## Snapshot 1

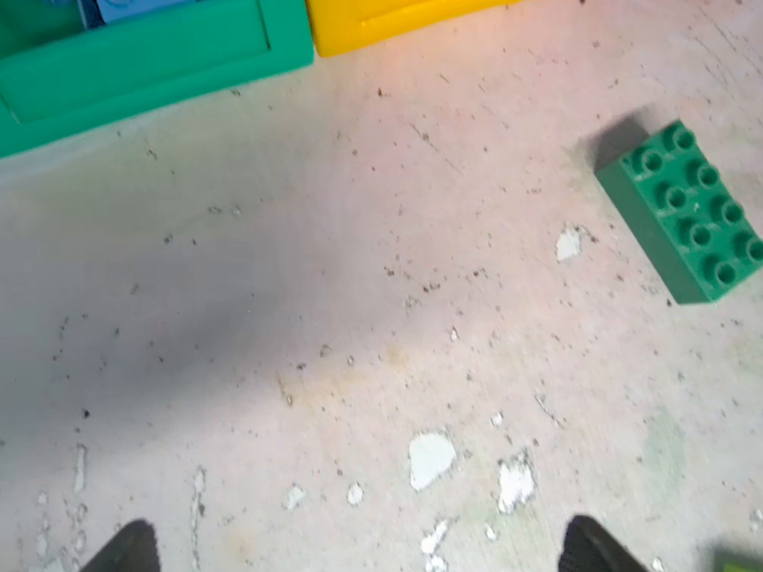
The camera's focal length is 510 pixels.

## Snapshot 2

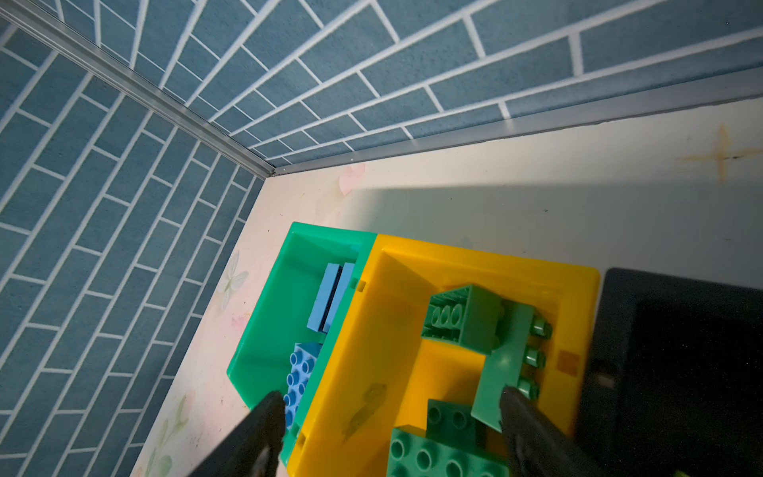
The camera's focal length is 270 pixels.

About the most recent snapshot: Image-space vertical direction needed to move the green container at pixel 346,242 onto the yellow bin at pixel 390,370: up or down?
Down
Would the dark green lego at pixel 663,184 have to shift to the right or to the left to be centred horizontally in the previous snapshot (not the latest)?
Left
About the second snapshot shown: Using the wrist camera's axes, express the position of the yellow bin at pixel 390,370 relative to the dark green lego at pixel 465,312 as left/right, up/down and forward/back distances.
0.040 m left, 0.049 m down and 0.046 m forward
